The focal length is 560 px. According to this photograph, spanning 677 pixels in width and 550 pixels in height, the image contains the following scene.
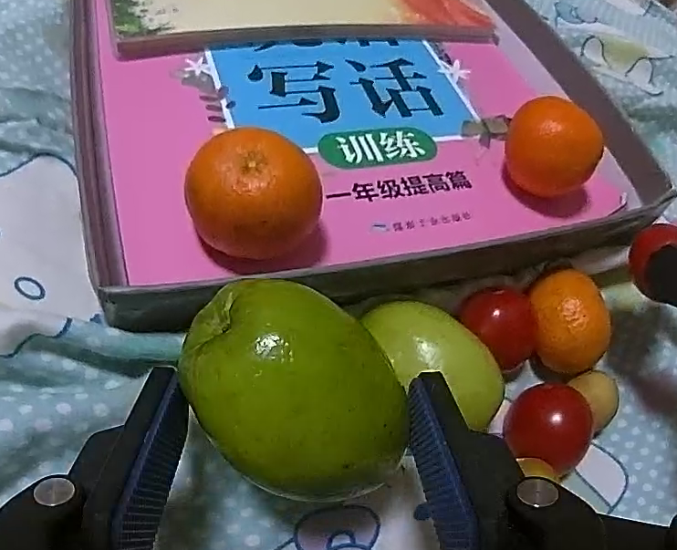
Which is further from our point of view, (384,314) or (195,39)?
(195,39)

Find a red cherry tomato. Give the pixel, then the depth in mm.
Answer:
(499, 328), 178 mm

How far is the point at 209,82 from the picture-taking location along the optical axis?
0.22 m

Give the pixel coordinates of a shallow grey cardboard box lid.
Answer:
(91, 126)

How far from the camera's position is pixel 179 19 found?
8.81 inches

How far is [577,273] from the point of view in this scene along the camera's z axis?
0.641ft

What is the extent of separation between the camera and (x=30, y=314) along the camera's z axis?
0.13 metres

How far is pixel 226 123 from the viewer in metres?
0.21

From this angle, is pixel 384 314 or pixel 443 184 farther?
pixel 443 184

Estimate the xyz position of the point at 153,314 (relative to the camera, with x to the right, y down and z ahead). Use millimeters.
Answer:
(-47, 10, 139)

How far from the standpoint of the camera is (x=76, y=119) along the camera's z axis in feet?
0.51

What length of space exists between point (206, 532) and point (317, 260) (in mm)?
92

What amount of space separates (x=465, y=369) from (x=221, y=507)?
0.251 ft

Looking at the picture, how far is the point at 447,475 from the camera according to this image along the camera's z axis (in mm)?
90

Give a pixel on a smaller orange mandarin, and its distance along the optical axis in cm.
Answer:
(554, 146), 20.1 cm

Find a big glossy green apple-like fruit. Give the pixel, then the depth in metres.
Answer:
(294, 390), 0.099 metres

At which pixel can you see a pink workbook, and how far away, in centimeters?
[169,126], 20.1 centimeters

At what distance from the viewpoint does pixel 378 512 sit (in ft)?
0.49

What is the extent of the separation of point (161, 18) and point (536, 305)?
0.20 m

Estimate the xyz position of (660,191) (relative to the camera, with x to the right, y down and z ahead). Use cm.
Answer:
(14.1, -3.4, 21.6)

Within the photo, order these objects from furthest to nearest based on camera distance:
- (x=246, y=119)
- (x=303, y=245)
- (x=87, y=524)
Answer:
(x=246, y=119), (x=303, y=245), (x=87, y=524)

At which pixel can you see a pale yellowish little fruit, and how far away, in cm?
[599, 392], 18.4 cm

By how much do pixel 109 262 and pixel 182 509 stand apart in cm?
7.2
